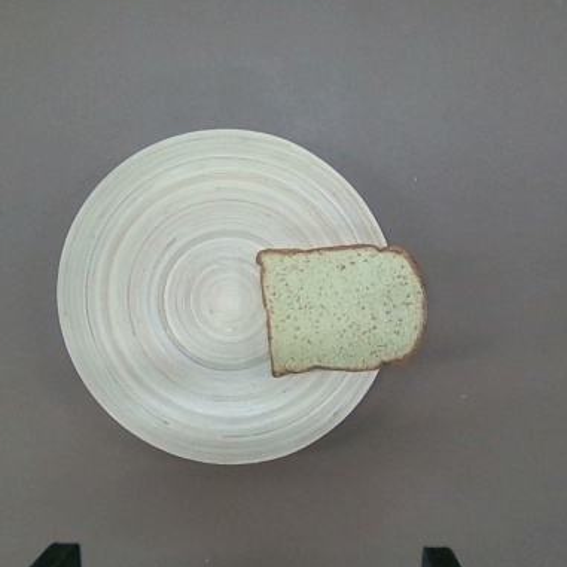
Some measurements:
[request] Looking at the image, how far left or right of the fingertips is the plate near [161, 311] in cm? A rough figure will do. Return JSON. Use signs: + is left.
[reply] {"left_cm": 11}
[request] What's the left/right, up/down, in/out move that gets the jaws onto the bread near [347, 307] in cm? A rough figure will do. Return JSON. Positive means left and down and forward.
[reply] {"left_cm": -6, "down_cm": -6, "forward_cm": 34}
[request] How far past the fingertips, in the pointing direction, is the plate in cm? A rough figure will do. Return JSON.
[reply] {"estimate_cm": 38}
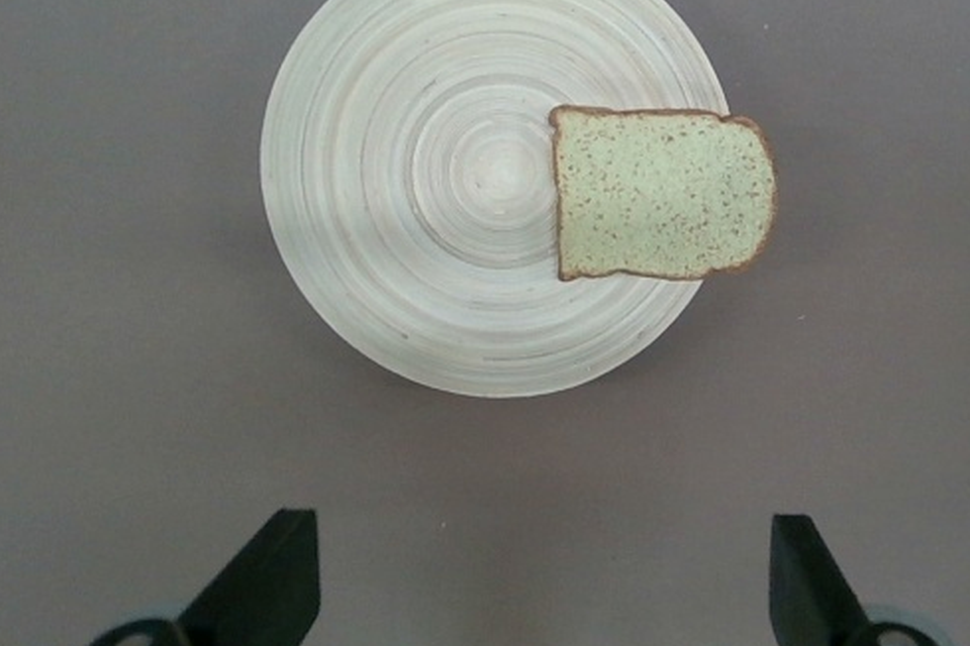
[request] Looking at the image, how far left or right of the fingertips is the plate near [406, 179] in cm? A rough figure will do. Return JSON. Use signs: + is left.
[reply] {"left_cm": 12}
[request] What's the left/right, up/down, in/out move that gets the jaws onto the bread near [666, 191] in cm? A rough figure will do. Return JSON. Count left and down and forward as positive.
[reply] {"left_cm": -5, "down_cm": -6, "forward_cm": 33}
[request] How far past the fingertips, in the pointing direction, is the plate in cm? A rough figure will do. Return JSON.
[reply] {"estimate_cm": 35}
